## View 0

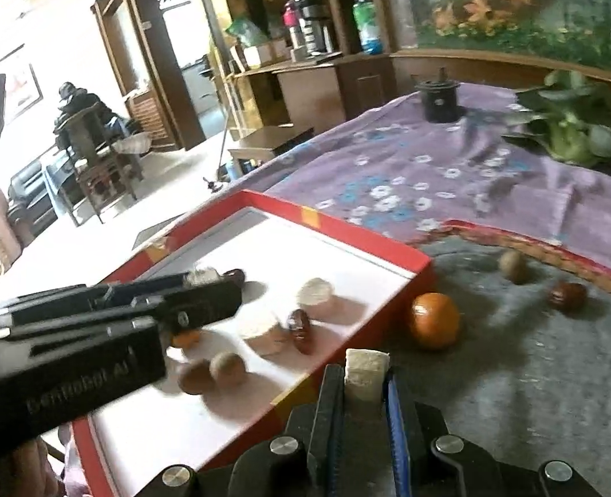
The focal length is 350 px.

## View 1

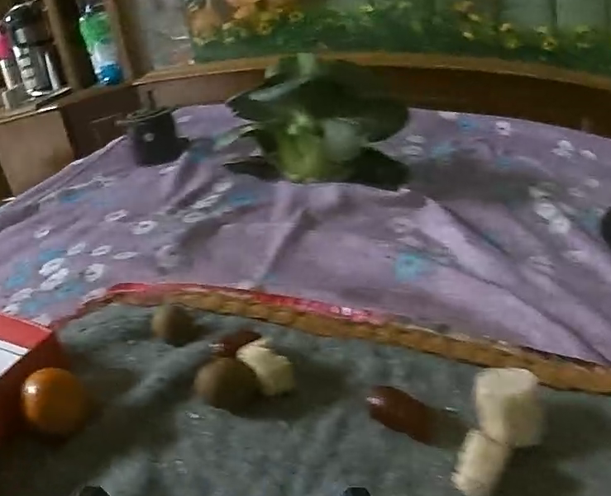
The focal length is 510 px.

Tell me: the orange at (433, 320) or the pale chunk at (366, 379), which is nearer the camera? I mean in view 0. The pale chunk.
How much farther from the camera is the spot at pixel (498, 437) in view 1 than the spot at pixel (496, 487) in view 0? 133 mm.
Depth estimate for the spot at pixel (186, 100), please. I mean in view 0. 3476 mm.
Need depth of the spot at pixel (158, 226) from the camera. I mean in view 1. 425 mm.
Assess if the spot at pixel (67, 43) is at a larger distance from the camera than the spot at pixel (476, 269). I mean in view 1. Yes.
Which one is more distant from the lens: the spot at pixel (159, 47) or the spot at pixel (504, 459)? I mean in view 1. The spot at pixel (159, 47).
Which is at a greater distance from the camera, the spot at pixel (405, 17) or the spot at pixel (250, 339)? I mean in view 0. The spot at pixel (405, 17).
